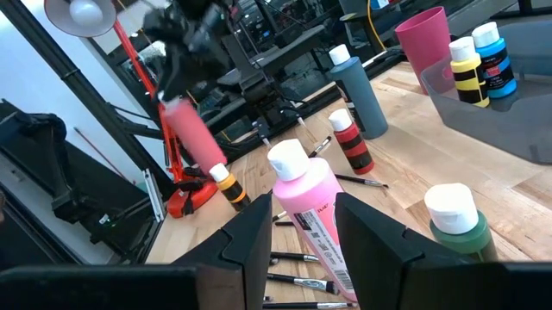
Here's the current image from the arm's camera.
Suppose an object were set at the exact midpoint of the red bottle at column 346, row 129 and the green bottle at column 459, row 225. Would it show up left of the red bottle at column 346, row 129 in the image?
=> no
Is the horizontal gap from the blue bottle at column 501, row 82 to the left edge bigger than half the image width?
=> yes
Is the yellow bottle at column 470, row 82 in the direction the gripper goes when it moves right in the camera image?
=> yes
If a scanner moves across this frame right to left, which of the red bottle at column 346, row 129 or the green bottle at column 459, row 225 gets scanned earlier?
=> the green bottle
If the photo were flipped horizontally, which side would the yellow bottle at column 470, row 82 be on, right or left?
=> left
